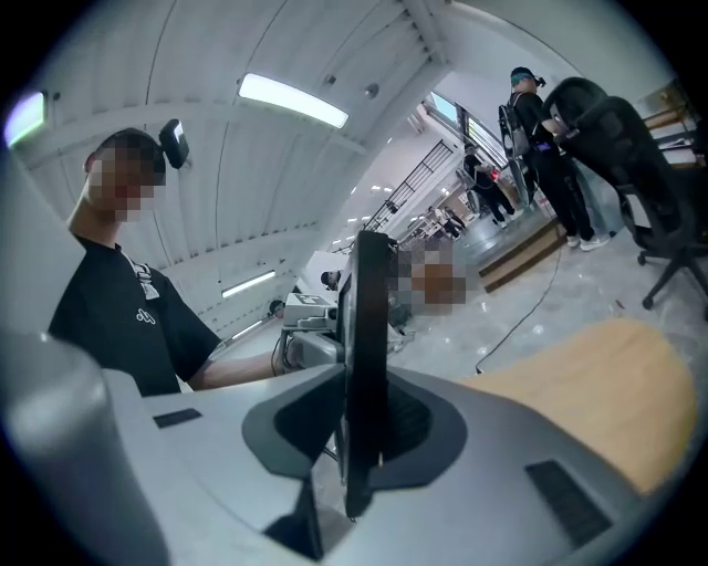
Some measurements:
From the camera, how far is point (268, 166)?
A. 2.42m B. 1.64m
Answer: B
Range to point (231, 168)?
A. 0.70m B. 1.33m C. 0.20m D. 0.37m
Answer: B
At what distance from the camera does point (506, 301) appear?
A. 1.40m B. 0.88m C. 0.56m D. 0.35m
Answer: A
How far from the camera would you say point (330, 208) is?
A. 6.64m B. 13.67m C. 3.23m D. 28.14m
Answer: C
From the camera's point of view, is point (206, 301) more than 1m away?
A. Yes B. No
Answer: A
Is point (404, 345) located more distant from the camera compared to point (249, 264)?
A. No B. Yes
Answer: A
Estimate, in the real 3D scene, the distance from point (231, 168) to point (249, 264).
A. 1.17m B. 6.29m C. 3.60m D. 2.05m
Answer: D
